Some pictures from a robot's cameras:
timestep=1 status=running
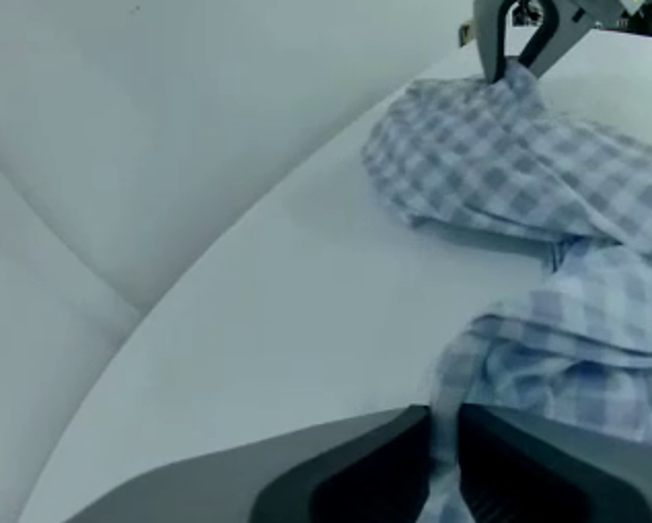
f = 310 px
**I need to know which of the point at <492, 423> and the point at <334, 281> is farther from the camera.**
The point at <334, 281>.

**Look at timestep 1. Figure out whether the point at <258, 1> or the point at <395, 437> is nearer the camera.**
The point at <395, 437>.

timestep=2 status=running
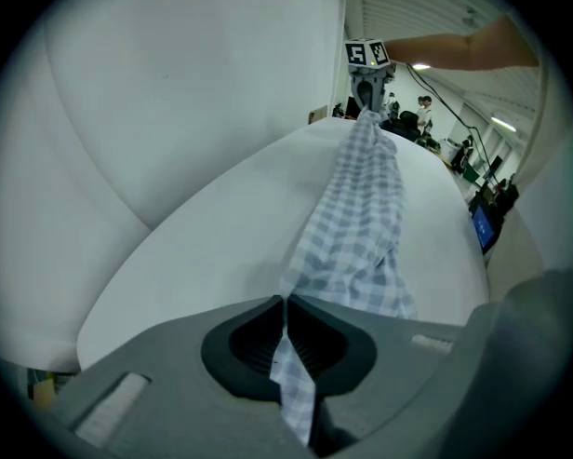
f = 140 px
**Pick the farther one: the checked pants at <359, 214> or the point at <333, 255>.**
The checked pants at <359, 214>.

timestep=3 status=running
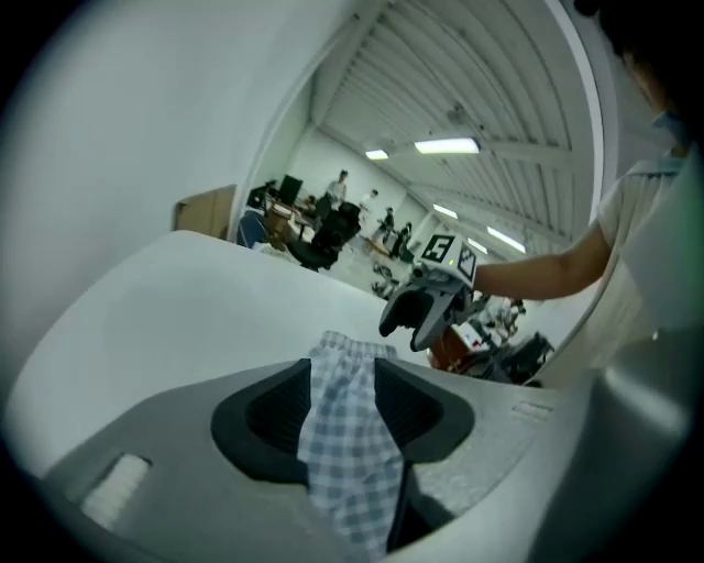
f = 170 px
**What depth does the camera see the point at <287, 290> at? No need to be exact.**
12 in.

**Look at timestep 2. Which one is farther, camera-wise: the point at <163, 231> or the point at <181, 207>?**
The point at <181, 207>.

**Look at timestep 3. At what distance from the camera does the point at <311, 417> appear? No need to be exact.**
6 in.

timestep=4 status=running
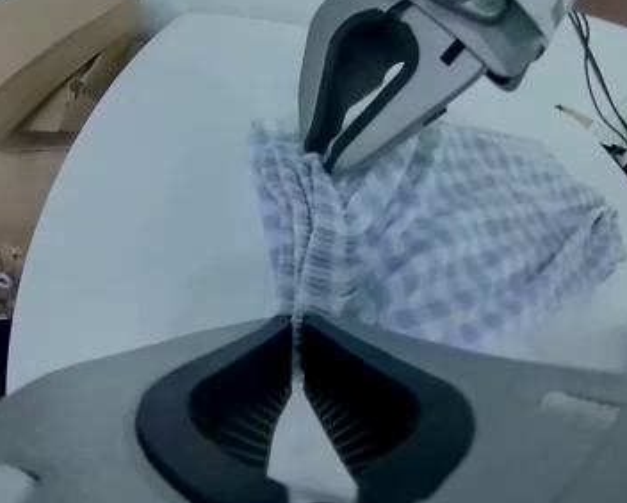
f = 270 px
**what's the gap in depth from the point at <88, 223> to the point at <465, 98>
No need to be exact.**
9 in.

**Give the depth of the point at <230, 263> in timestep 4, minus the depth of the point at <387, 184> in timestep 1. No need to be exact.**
-4 in.

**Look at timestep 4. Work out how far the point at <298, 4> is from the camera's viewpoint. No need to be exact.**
13 in.

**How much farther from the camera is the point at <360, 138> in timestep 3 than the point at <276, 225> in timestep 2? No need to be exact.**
130 in.

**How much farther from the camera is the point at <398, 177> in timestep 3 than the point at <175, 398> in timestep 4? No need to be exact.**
173 in.

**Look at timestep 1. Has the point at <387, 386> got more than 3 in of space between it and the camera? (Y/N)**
Y.

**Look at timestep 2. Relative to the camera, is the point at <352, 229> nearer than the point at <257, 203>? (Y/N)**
Y.

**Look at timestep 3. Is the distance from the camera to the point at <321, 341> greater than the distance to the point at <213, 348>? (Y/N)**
Y.

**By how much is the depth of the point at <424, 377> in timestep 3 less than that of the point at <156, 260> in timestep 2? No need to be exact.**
3 in.

